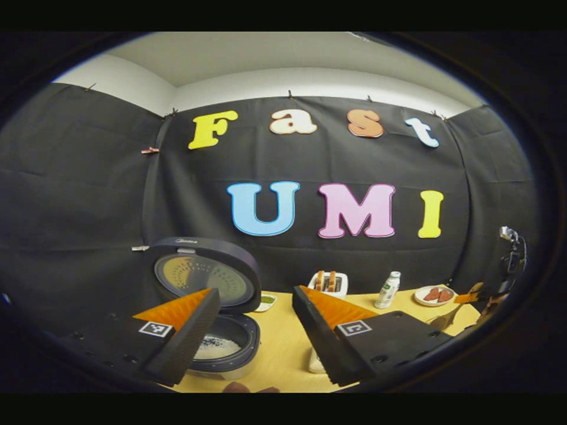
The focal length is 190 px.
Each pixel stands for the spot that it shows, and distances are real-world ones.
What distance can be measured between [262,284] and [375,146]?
98.1cm

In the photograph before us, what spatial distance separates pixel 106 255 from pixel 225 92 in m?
1.396

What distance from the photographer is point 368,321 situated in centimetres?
7.9

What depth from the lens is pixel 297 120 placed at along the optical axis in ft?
2.913

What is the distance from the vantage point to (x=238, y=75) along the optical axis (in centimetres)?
102.3

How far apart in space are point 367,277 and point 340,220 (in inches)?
13.67

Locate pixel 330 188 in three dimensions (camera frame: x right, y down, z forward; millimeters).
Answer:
(221, -128, 852)

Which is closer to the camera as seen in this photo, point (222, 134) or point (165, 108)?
point (222, 134)

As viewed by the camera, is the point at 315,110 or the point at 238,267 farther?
the point at 315,110

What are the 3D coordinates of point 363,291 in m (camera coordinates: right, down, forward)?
(0.412, 0.433, 0.801)

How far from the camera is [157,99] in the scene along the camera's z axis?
39.07 inches

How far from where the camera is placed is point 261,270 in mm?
911

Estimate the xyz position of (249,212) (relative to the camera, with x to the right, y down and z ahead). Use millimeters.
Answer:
(-163, 1, 898)

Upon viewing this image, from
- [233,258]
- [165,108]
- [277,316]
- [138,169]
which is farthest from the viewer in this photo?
[165,108]

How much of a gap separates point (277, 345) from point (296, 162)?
2.793 ft

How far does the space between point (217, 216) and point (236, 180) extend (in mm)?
230

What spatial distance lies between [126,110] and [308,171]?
112.1 cm

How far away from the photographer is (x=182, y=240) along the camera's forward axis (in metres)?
0.288

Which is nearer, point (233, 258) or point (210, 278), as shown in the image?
point (233, 258)

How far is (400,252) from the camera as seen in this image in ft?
2.492

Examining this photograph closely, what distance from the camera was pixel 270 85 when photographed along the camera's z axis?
97.4 cm

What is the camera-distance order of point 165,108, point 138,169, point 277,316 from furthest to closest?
point 165,108 > point 138,169 > point 277,316

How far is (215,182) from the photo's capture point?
2.962ft
